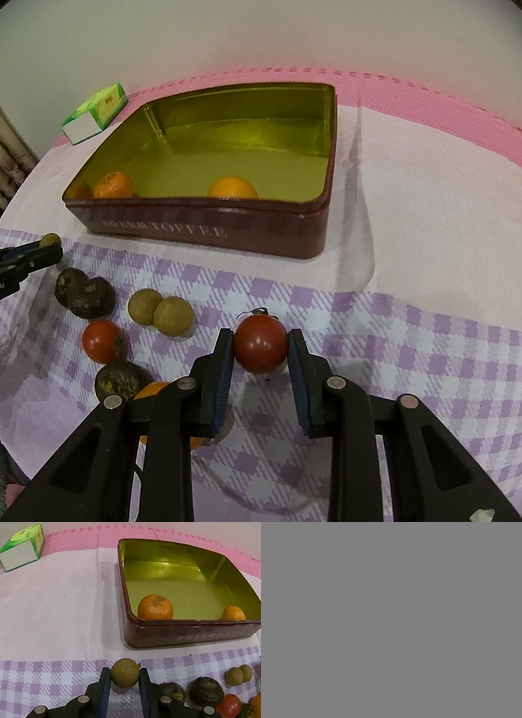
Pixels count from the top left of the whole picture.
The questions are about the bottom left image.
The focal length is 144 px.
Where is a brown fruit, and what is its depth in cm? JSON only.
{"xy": [125, 672], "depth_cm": 10.8}
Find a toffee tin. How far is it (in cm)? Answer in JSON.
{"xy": [193, 637], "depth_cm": 15.0}
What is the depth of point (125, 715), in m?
0.12
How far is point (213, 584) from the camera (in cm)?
23.5
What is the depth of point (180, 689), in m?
0.12
